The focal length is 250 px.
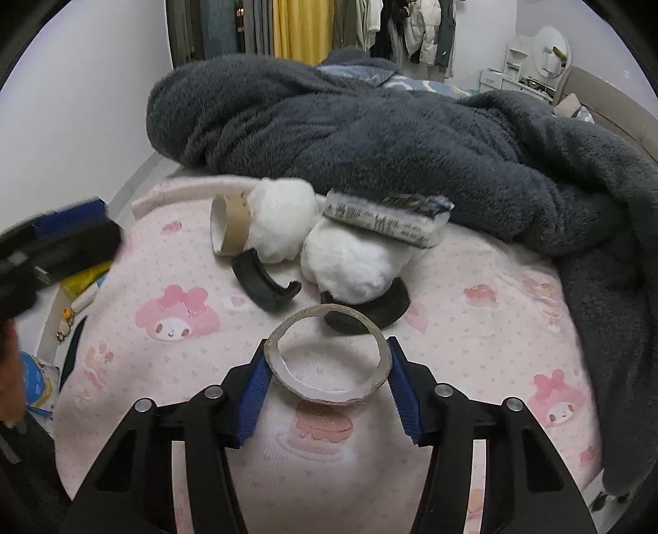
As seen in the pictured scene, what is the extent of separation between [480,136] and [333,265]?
0.776 ft

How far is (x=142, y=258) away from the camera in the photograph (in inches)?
7.38

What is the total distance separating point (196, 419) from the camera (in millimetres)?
61

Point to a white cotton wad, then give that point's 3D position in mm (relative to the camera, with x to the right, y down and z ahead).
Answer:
(350, 263), at (12, -8, 145)

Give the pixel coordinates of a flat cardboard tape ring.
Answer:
[327,361]

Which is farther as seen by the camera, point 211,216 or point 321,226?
point 211,216

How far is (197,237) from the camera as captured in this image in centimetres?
20.2

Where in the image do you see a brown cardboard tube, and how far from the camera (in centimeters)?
(228, 224), 16.4 centimeters

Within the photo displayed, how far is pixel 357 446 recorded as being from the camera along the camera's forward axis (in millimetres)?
105

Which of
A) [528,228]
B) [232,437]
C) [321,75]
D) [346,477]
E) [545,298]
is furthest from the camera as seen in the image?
[321,75]

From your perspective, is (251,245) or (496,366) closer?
(496,366)

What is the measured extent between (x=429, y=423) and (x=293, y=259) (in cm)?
14.9

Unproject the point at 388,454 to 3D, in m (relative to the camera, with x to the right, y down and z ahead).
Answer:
(0.030, 0.089, 0.101)

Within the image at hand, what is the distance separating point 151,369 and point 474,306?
0.22 meters

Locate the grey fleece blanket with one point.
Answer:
(370, 131)

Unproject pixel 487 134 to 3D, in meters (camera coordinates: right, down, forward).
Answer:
(0.186, -0.168, 0.219)

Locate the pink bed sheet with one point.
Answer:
[473, 328]

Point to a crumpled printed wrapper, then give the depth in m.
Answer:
(383, 222), 0.137 m

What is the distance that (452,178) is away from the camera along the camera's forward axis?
0.19m

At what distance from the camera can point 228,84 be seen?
0.648 feet

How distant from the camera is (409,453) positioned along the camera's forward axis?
101 mm

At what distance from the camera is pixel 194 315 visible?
0.15m

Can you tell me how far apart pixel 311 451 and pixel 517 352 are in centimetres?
15.2
